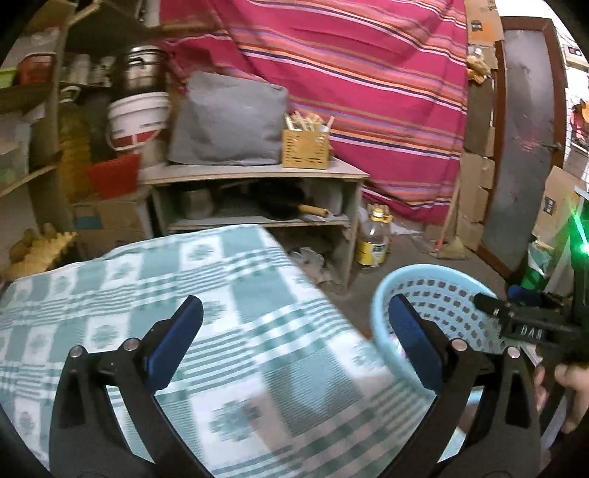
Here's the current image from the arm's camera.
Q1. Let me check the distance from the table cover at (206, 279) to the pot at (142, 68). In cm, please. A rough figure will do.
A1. 91cm.

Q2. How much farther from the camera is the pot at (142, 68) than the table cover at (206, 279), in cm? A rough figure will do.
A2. 23cm.

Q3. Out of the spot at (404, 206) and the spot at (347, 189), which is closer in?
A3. The spot at (347, 189).

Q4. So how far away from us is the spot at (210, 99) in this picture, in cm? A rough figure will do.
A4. 67cm.

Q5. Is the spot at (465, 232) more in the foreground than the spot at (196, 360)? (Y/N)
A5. N.

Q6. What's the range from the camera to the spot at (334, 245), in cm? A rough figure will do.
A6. 104cm.

